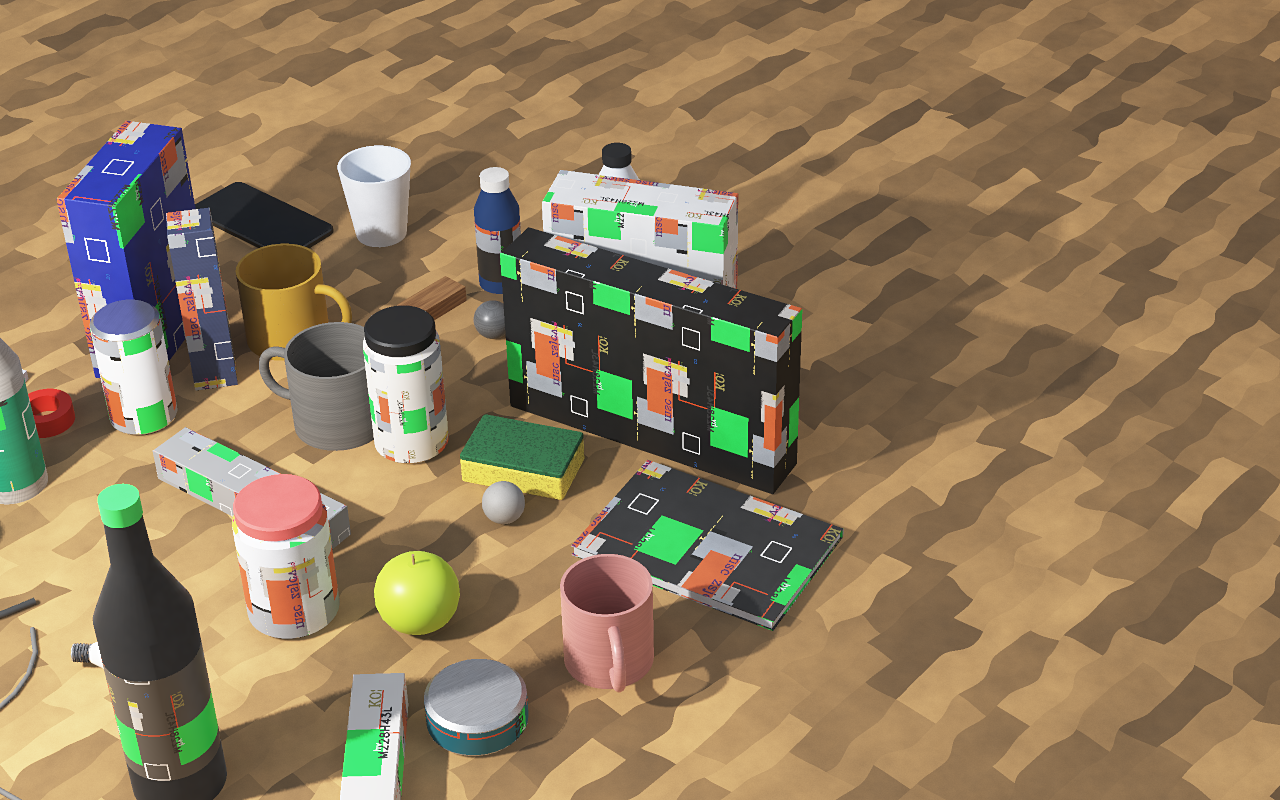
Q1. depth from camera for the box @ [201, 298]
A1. From the viewpoint of this photo, the box @ [201, 298] is 2.09 m away.

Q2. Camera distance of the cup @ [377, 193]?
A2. The cup @ [377, 193] lies at roughly 2.30 m from the camera.

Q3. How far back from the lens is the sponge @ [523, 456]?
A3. In this image, the depth of the sponge @ [523, 456] is roughly 2.01 m.

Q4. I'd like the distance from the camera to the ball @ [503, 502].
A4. The distance between the lens and the ball @ [503, 502] is 1.96 m.

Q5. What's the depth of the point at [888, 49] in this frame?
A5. The estimated depth of the point at [888, 49] from the camera is 2.69 m.

